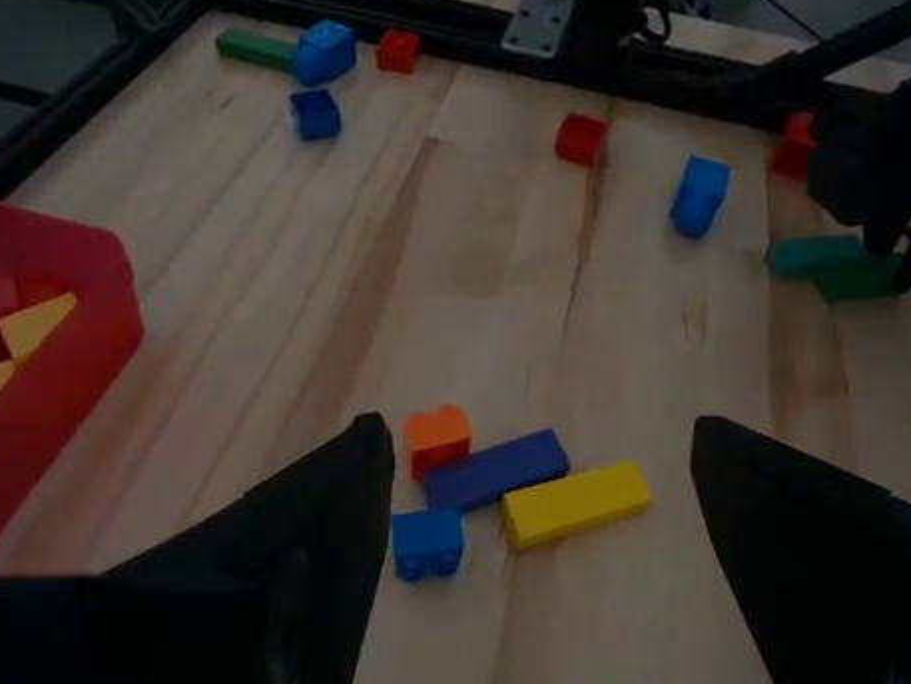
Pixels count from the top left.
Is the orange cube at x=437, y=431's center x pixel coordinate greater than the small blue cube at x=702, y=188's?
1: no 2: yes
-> 1: no
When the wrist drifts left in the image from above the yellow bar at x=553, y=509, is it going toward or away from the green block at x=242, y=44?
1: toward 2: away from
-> 1: toward
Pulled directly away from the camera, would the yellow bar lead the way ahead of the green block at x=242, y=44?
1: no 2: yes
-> 1: no
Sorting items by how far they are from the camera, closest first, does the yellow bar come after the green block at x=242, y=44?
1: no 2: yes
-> 1: no
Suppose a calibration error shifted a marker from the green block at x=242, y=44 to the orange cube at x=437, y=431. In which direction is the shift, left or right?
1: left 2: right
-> 2: right
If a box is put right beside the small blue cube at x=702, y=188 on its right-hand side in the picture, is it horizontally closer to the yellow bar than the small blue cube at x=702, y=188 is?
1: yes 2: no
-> 2: no
